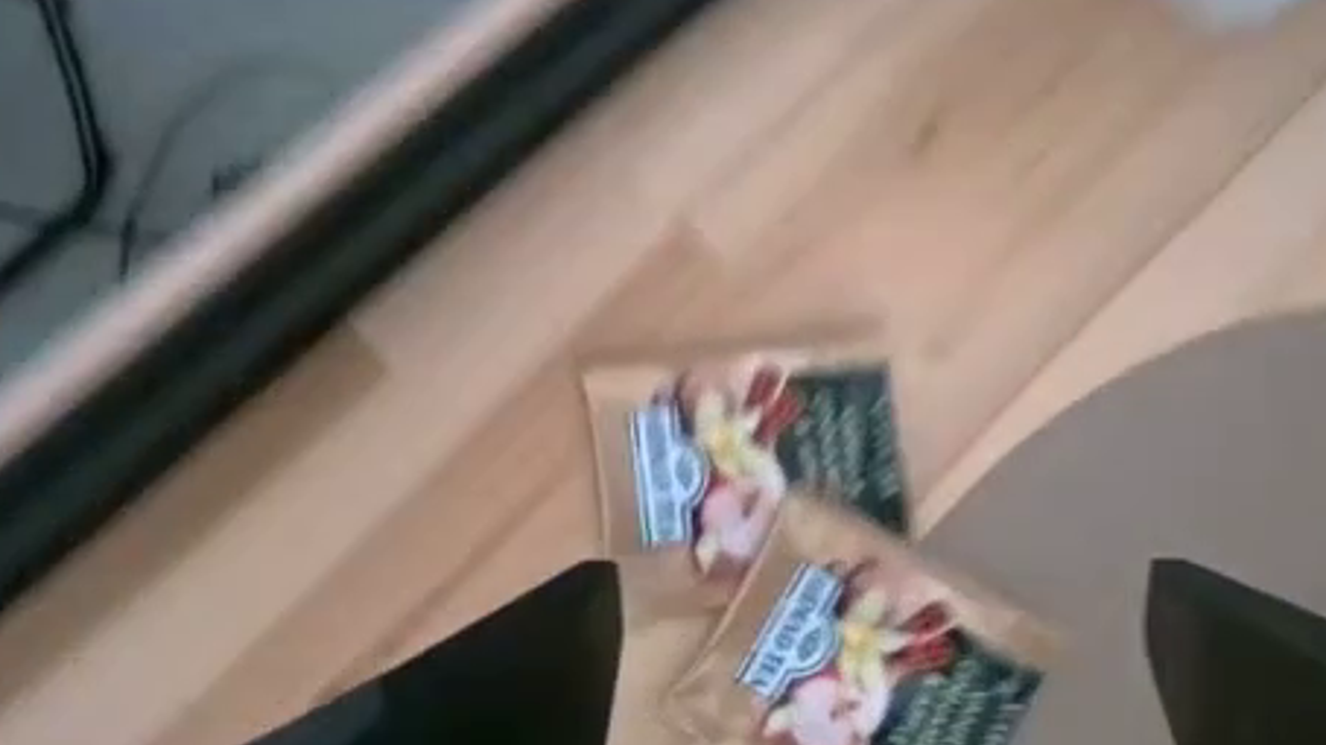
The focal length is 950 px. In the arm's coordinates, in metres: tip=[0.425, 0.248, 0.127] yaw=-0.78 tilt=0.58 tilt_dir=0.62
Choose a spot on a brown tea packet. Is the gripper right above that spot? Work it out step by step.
Brown tea packet: at (860, 685)
Spot straight below the gripper: (793, 634)
Error right in the image ≈ 0.016 m
Error up in the image ≈ -0.012 m
Image right, in the arm's axes = (cos(yaw), sin(yaw)) = (cos(-0.78), sin(-0.78)) = (0.711, -0.703)
Image up, in the arm's axes = (-sin(yaw), cos(yaw)) = (0.703, 0.711)
Move = error right × image right + error up × image up = 0.016 × (0.711, -0.703) + (-0.012) × (0.703, 0.711) = (0.003, -0.020) m
New position = tip + move = (0.425, 0.248) + (0.003, -0.020) = (0.428, 0.228) m
Distance to move = √(0.003² + (-0.020)²) = 0.02022 m
Lined up (within 0.02 m)? 0.02022 ≥ 0.02, so no
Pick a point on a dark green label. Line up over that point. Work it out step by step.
Dark green label: at (839, 445)
Spot straight below the gripper: (793, 634)
Error right in the image ≈ 0.011 m
Error up in the image ≈ 0.046 m
Image right, in the arm's axes = (cos(yaw), sin(yaw)) = (cos(-0.78), sin(-0.78)) = (0.711, -0.703)
Image up, in the arm's axes = (-sin(yaw), cos(yaw)) = (0.703, 0.711)
Move = error right × image right + error up × image up = 0.011 × (0.711, -0.703) + 0.046 × (0.703, 0.711) = (0.040, 0.025) m
New position = tip + move = (0.425, 0.248) + (0.040, 0.025) = (0.465, 0.273) m
Distance to move = √(0.040² + 0.025²) = 0.047 m
Already lined up (within 0.02 m)? 0.047 ≥ 0.02, so no
